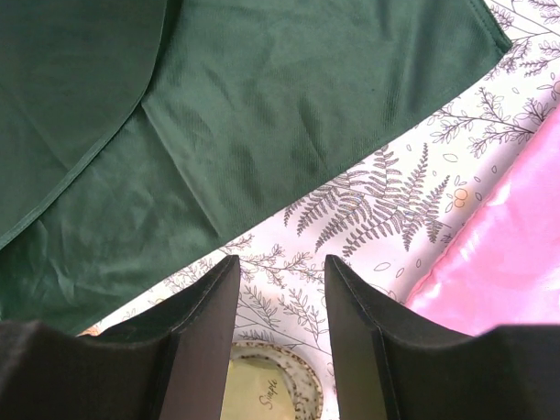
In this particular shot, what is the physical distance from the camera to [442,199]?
0.838 ft

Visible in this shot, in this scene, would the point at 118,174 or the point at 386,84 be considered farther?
the point at 118,174

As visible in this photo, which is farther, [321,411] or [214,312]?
[321,411]

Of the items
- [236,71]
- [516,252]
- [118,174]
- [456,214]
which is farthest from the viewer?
[118,174]

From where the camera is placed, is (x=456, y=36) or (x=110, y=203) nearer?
(x=456, y=36)

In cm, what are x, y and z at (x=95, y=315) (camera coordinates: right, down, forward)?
(-16.3, 9.4, 31.6)

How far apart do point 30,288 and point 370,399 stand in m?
0.357

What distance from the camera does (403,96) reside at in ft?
0.842

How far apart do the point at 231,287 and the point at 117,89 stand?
0.240 m

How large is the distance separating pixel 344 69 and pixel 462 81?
8.2 centimetres

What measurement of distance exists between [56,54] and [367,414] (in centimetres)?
35.8

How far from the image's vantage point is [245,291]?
28.8 centimetres

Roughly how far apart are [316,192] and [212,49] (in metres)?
0.137

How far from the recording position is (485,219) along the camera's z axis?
223 millimetres

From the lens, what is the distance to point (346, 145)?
26.6cm

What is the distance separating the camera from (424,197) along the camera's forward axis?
25.8cm

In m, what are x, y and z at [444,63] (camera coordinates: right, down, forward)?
(0.115, -0.102, 0.250)

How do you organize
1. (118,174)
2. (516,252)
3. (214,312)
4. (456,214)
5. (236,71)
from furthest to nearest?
1. (118,174)
2. (236,71)
3. (456,214)
4. (516,252)
5. (214,312)

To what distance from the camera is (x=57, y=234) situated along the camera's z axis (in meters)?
0.318

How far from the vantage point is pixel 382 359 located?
0.062 metres

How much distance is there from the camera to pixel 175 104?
28.9cm

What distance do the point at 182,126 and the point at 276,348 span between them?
7.36 inches

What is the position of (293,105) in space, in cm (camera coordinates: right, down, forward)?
(1.0, -7.8, 27.2)
